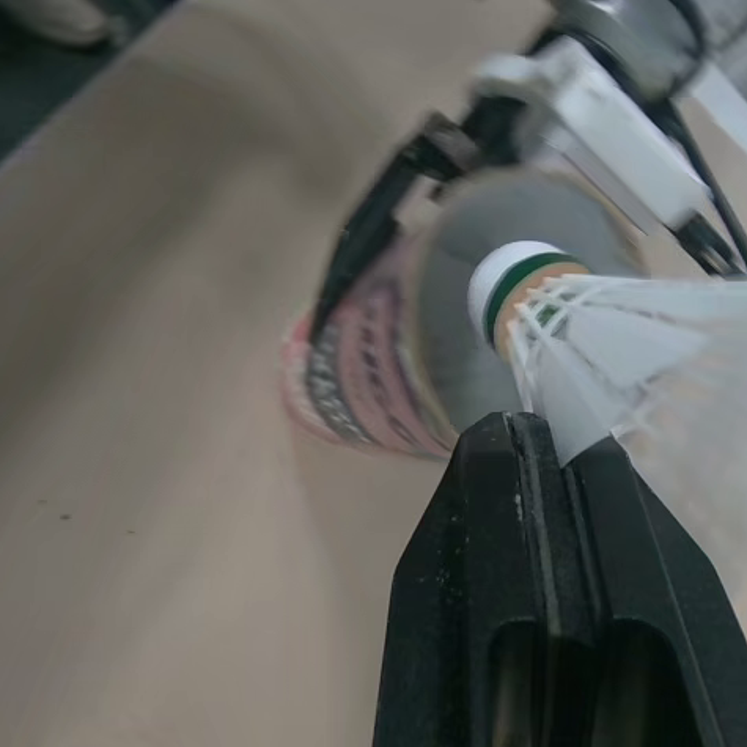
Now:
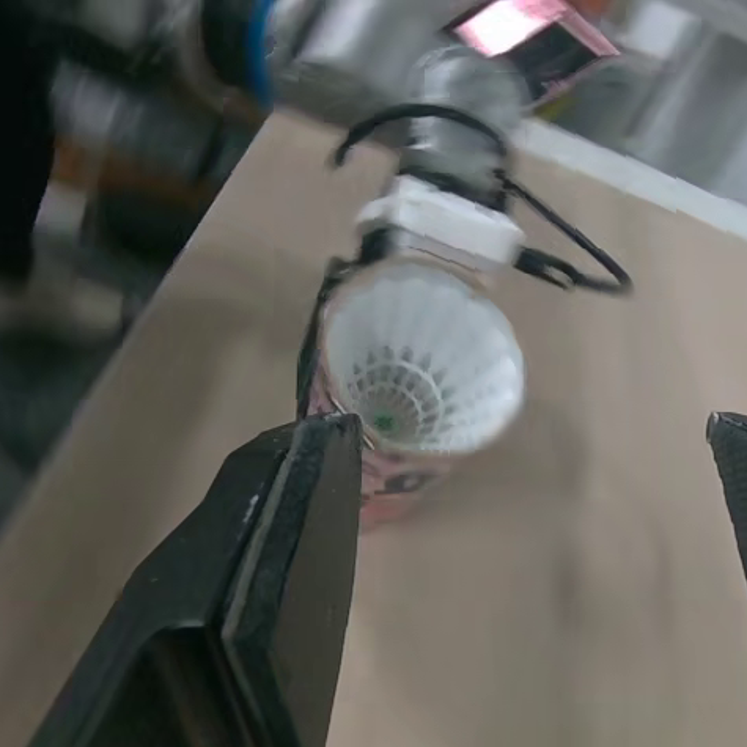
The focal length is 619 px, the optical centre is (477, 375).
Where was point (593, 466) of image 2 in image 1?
hidden
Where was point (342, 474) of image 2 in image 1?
on the gripper
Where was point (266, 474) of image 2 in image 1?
on the gripper
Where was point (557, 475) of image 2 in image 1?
hidden
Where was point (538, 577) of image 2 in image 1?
hidden
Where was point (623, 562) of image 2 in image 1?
hidden
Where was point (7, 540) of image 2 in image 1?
out of view
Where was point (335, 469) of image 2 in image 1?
on the gripper
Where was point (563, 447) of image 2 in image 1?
hidden
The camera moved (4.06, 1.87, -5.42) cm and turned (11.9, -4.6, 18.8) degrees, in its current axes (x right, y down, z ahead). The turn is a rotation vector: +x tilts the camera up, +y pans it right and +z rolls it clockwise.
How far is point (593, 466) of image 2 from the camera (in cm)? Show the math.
Same point in image 1: hidden, so can't triangulate
Depth ~ 38.4 cm
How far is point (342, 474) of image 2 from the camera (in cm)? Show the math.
Same point in image 1: it moves with the camera, so can't triangulate
Depth ~ 8.6 cm
